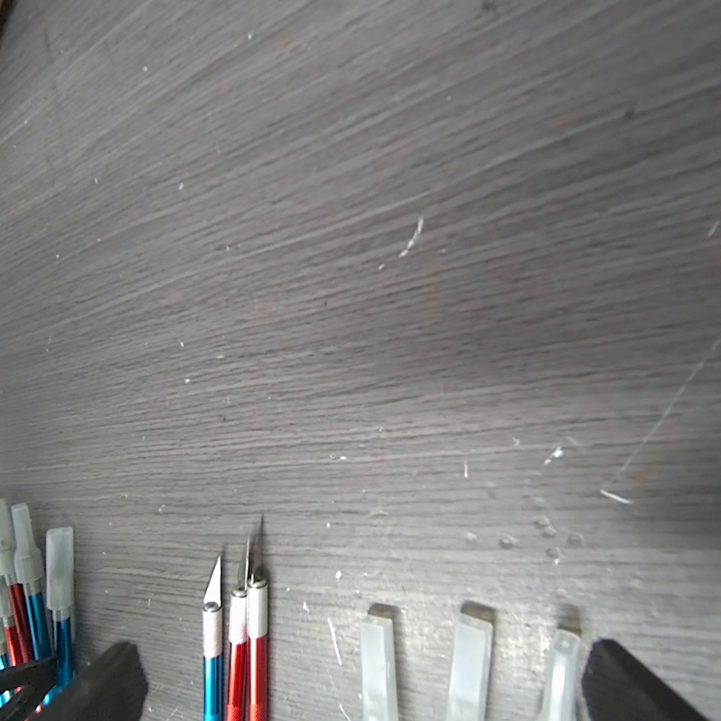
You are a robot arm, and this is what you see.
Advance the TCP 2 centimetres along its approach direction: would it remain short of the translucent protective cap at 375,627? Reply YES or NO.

YES.

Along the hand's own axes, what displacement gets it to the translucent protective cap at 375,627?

Left: 0.1 centimetres; down: 5.0 centimetres; forward: 4.8 centimetres.

